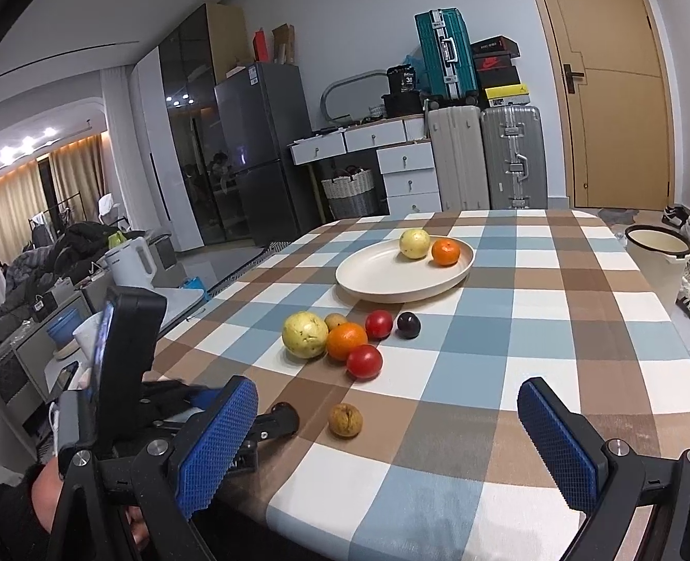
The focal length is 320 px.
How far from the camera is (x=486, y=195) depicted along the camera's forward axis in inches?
70.16

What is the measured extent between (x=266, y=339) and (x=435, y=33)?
2002 mm

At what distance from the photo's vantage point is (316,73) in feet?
7.876

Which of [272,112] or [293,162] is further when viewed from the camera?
[293,162]

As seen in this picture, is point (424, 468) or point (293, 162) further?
point (293, 162)

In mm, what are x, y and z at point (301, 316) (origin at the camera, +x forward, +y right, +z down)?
(330, -45, 37)

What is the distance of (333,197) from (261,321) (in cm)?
199.6

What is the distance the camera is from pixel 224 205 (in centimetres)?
302.2

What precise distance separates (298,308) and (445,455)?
31.0 cm

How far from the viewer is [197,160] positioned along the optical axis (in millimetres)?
2923

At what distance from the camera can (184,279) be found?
6.739 ft

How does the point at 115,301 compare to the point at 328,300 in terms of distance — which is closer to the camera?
the point at 115,301

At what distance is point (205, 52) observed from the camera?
222.9cm

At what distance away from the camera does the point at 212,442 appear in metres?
0.079

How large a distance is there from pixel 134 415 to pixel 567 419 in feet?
0.637

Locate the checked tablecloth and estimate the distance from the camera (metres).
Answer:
(554, 348), 0.245 metres

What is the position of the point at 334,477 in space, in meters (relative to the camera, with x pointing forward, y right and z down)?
(0.196, -0.011, 0.140)

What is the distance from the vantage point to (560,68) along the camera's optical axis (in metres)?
1.537
